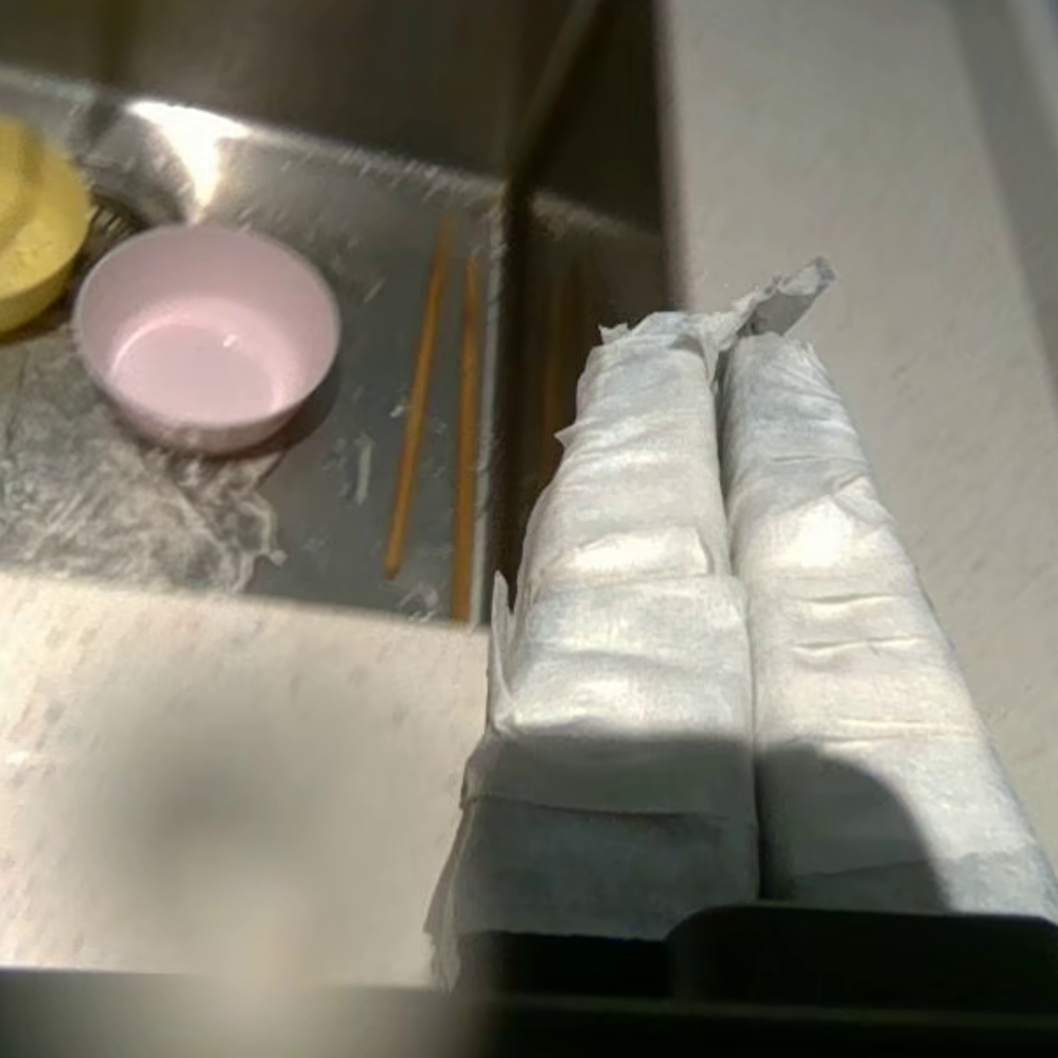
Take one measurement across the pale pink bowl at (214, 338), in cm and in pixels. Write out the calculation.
Real span ≈ 11.9 cm
Endpoints: (120, 244), (290, 414)
Span in the image = √((290 − 120)² + (414 − 244)²) = 240 px
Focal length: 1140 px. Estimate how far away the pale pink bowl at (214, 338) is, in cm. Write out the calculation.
Depth = focal length × real span / span in the image = 1140 × 11.9 / 240 = 56.5 cm
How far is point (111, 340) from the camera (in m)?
0.579
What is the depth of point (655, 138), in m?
0.483
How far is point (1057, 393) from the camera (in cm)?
44.5
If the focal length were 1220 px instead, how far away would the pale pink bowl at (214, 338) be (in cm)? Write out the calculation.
Depth = focal length × real span / span in the image = 1220 × 11.9 / 240 = 60.5 cm
